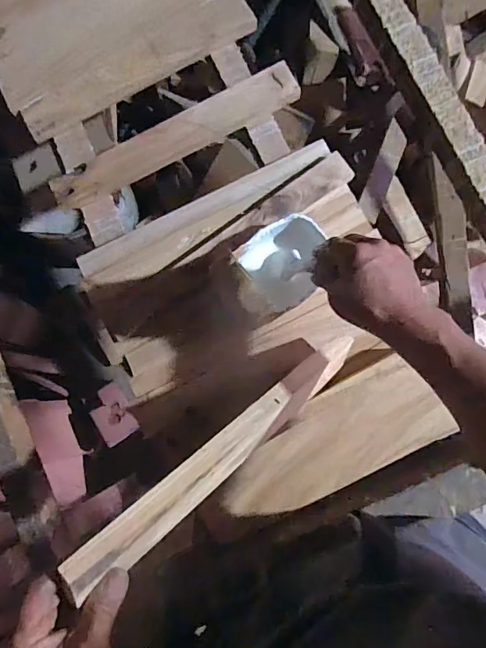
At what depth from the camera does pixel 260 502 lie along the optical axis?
0.608 m

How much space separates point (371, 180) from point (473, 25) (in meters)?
0.574

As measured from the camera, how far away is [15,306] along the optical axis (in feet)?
3.921

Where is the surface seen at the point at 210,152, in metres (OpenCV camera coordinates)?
(-0.085, -0.437, 1.156)

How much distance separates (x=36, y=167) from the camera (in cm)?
91.7

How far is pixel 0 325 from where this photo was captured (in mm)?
1180

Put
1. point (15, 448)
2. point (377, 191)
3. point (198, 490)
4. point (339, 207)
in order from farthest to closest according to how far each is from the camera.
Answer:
point (377, 191) → point (339, 207) → point (15, 448) → point (198, 490)

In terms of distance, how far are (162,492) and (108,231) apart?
436 millimetres

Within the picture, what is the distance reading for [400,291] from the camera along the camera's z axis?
0.445 m

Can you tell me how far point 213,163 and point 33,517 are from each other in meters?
0.914

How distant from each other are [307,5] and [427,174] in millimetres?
503

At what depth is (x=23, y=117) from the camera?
2.211 ft

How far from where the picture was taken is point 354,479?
62.7 cm

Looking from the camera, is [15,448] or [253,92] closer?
[15,448]

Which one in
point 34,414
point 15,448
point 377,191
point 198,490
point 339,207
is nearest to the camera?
point 198,490

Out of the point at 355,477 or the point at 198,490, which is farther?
the point at 355,477

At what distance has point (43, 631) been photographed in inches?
12.93

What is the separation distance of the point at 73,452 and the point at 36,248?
1.923 feet

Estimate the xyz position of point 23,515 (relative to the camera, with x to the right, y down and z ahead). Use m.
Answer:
(-0.280, 0.243, 0.560)

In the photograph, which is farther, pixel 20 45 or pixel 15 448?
pixel 20 45

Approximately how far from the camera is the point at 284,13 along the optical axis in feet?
3.819

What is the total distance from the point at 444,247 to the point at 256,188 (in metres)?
0.661

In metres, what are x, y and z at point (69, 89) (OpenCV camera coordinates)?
(-0.262, -0.351, 0.666)
